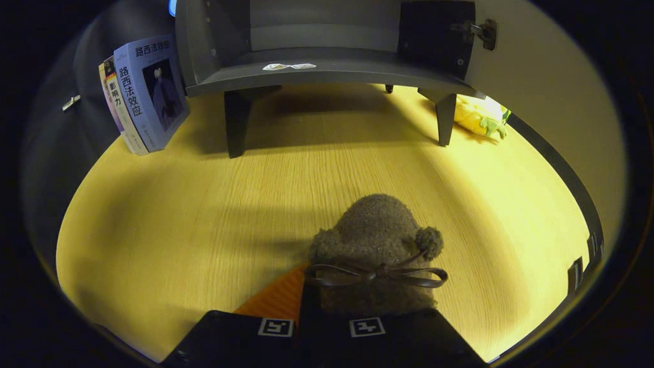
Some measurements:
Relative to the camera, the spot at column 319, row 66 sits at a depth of 19.6 cm.
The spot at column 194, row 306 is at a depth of 13.3 cm.
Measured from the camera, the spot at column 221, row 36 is 19.6 cm away.
